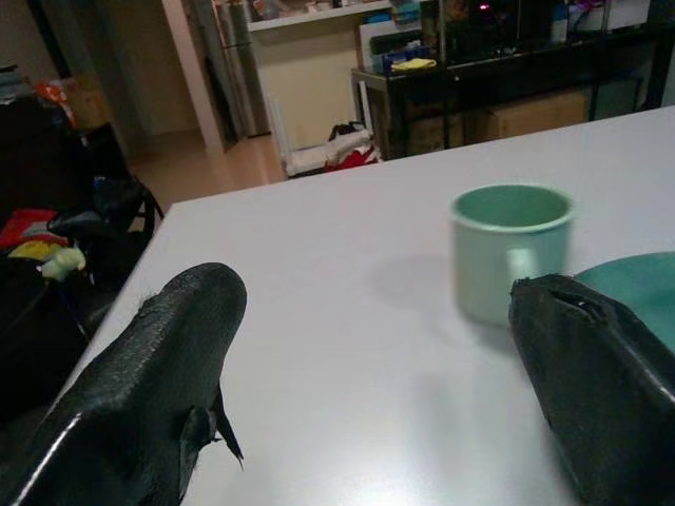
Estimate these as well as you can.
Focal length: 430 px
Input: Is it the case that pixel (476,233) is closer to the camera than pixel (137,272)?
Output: yep
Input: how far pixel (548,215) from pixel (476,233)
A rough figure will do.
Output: 66 millimeters
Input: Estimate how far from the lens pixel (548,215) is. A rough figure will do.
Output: 298 millimeters
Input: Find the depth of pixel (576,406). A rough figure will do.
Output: 76 millimeters
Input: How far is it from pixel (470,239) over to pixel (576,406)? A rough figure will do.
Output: 210 millimeters
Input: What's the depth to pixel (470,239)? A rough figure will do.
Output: 278 millimeters
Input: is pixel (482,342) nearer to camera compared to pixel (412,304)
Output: yep
